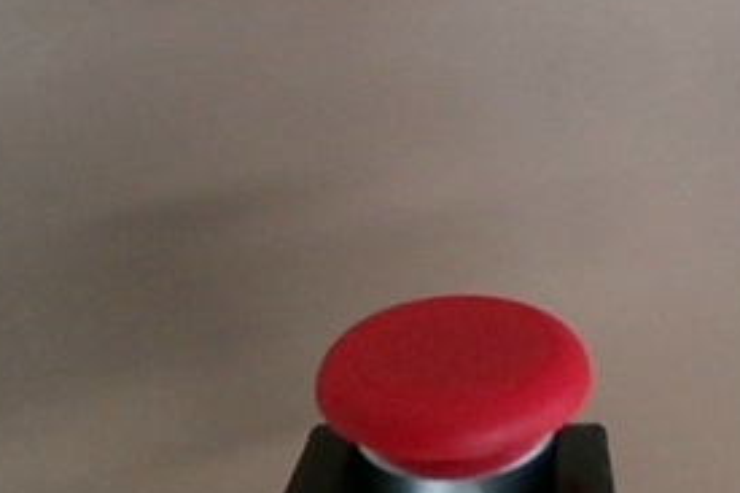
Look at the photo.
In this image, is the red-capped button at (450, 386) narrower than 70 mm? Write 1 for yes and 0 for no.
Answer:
1
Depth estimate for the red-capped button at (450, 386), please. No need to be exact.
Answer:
The depth is 14 cm.
